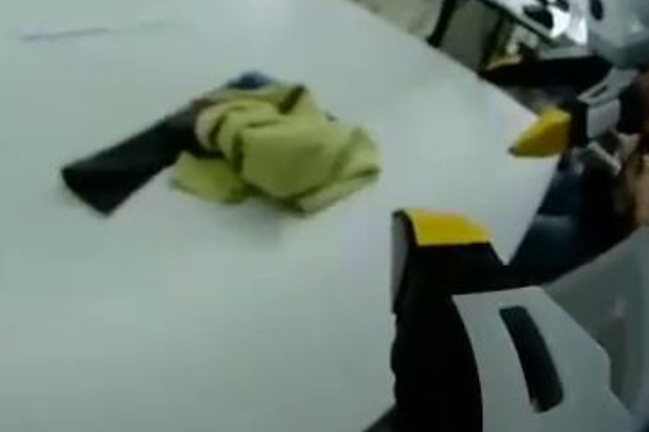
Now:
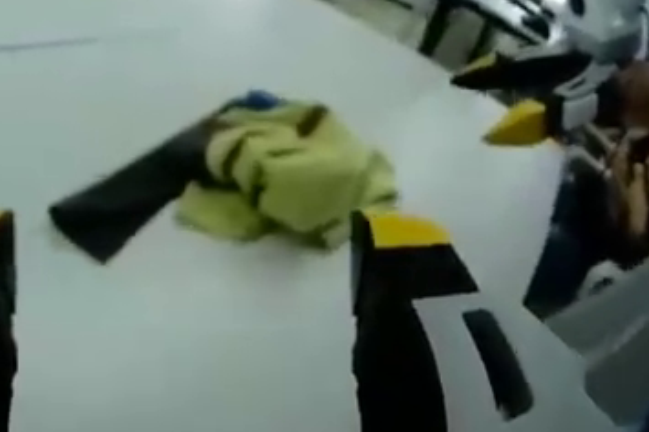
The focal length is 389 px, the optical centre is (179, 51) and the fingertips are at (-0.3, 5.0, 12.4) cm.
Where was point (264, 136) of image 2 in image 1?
[244, 110]
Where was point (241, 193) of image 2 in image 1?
[225, 160]
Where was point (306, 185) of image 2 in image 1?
[280, 154]
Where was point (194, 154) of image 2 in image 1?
[187, 127]
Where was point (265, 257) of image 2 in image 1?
[248, 218]
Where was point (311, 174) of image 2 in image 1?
[284, 145]
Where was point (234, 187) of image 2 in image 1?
[220, 155]
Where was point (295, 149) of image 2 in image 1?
[270, 121]
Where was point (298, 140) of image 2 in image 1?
[277, 115]
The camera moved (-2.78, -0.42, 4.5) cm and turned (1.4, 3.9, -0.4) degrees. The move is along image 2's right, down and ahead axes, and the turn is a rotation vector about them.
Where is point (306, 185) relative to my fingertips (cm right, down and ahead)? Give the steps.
Match in image 1: (280, 154)
Lens distortion: too large to triangulate
Estimated depth ≈ 24.1 cm
Right of the camera ≈ 8.5 cm
Down from the camera ≈ 9.1 cm
From the fingertips = (right, down, depth) - fingertips = (8.5, 9.1, 24.1) - (-0.3, 5.0, 12.4) = (8.8, 4.1, 11.7) cm
Between the fingers? no
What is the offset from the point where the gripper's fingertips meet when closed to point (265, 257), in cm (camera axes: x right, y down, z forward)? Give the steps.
Match in image 1: (248, 218)
Lens distortion: too large to triangulate
Estimated depth ≈ 24.6 cm
Right of the camera ≈ 6.2 cm
Down from the camera ≈ 14.8 cm
From the fingertips = (right, down, depth) - fingertips = (6.2, 14.8, 24.6) - (-0.3, 5.0, 12.4) = (6.5, 9.8, 12.2) cm
Between the fingers? no
